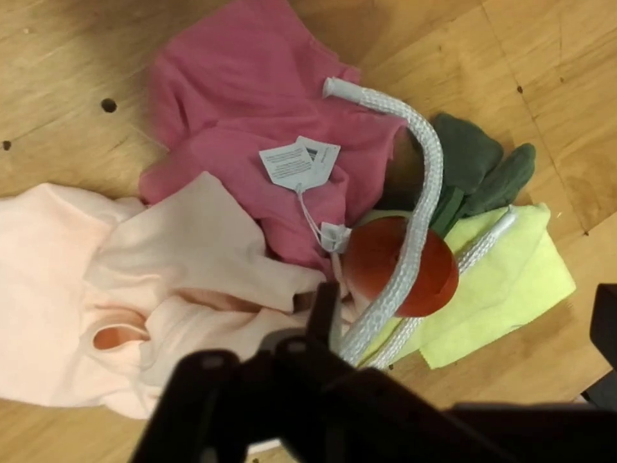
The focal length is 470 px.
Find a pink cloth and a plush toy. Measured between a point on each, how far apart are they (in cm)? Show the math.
Pink cloth: pixel (236, 122), depth ~ 33.4 cm
Plush toy: pixel (439, 278), depth ~ 31.1 cm
Gap across the image ~ 17.7 cm
Depth gap = 33.4 - 31.1 = 2.3 cm
Straight-line distance = sqrt(gap across the image**2 + depth gap**2) = sqrt(17.7**2 + 2.3**2) = 17.8 cm
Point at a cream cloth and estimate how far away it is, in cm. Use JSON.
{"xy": [30, 289], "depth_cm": 32.7}
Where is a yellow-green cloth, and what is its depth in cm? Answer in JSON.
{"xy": [513, 283], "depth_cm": 37.7}
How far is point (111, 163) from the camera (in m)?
0.34
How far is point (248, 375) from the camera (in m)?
0.11
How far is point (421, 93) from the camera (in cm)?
38.8
